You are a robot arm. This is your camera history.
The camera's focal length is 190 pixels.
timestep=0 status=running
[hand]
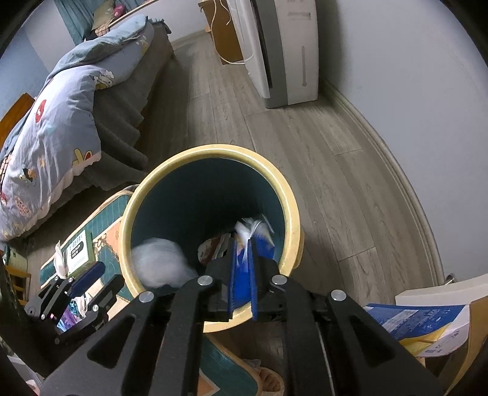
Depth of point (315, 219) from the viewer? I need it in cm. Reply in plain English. It's about 46.0 cm away.
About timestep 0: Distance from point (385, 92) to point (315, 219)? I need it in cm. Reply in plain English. Around 41.3 cm, point to point.
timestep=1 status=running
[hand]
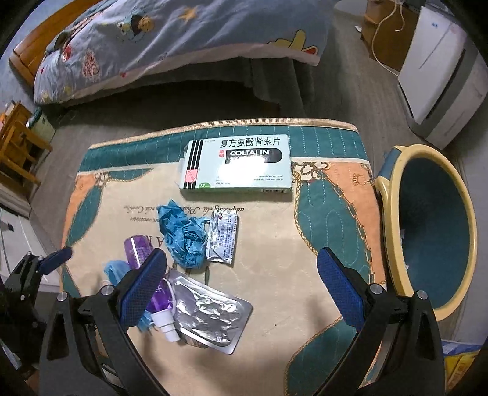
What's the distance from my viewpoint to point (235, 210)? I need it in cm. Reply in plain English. About 21.3 cm.
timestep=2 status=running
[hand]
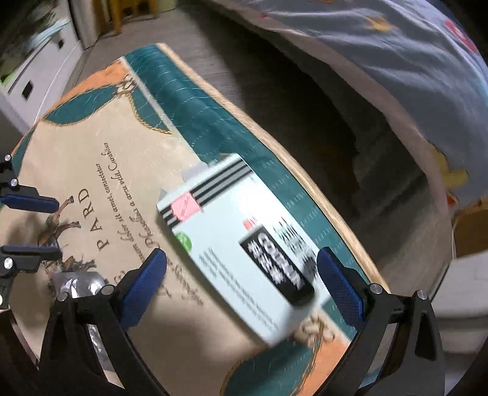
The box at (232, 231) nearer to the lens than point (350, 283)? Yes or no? No
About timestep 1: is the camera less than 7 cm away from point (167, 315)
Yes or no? No
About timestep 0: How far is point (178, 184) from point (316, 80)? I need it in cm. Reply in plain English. Roughly 65.0 cm in a straight line.
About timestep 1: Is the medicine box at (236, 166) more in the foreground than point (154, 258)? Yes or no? No
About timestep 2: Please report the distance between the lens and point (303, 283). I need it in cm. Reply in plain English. About 11.2 cm.
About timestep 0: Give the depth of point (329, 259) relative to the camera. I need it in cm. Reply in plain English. It's about 40.7 cm away.
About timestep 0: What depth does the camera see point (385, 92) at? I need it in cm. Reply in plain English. The camera is 32.6 cm from point (385, 92).
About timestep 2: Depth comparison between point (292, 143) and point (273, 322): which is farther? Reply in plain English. The farther one is point (292, 143).
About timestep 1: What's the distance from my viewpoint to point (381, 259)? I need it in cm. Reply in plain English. Roughly 16.4 cm.
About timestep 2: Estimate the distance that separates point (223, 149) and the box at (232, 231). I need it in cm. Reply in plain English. Roughly 7.3 cm.
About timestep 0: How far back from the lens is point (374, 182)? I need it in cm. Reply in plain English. 46.1 cm.
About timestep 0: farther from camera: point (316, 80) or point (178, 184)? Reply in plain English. Point (316, 80), by depth.
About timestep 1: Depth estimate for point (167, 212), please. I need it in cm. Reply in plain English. It's 18.8 cm away.
